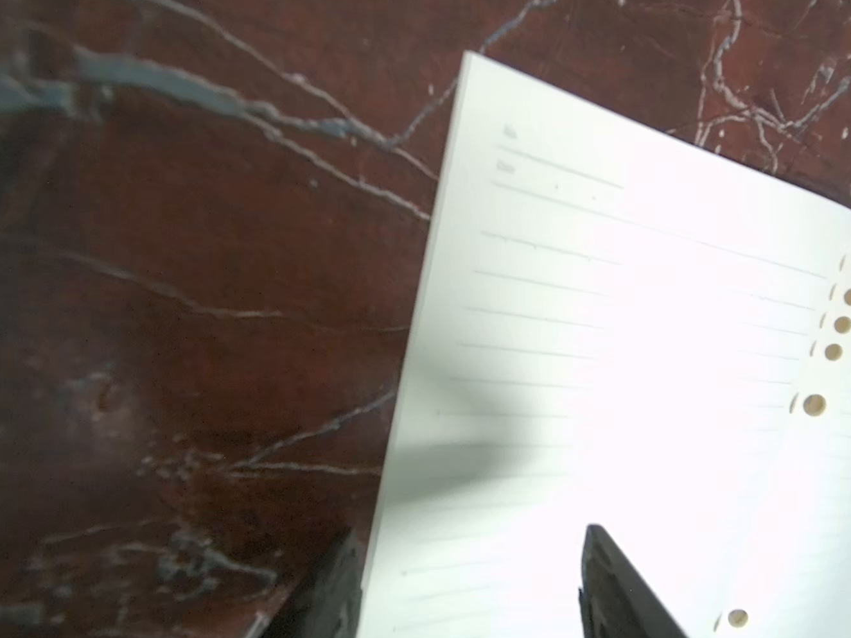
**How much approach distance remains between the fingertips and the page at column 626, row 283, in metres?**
About 0.041 metres

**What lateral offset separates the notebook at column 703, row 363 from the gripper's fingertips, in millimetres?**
Right by 72 millimetres

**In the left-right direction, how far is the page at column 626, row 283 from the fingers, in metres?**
Right by 0.042 metres

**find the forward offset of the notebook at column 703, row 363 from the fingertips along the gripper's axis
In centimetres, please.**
About 4.7 centimetres

